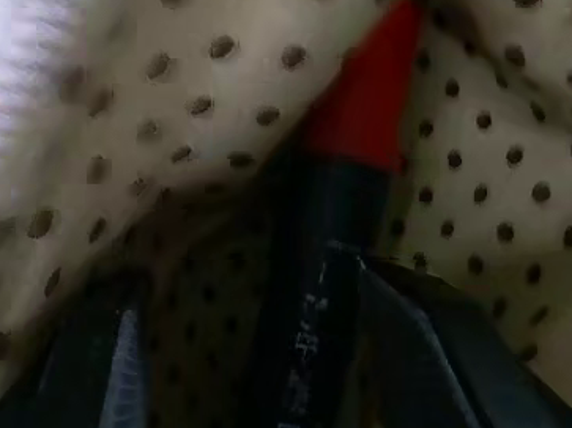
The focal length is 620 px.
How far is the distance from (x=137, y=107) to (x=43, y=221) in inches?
0.73

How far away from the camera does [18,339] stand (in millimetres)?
73

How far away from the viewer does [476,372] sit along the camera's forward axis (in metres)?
0.068

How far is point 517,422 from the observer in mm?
64

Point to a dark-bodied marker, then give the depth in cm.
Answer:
(300, 331), 9.8 cm

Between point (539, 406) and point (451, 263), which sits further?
point (451, 263)

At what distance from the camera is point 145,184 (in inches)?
3.54

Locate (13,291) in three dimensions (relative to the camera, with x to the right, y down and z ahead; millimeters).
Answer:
(-32, 9, 69)

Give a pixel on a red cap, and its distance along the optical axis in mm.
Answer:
[367, 107], 102 mm

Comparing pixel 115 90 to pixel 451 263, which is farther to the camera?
pixel 451 263

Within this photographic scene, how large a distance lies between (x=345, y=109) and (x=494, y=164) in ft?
0.086

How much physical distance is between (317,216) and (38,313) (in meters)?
0.043

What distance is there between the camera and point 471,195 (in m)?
0.109

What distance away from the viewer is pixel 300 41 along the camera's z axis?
0.086m

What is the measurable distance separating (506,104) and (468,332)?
0.148ft

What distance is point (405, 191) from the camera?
11.7 centimetres

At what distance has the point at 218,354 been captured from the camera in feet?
0.375

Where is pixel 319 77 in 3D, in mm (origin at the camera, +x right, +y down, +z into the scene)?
(5, -20, 94)
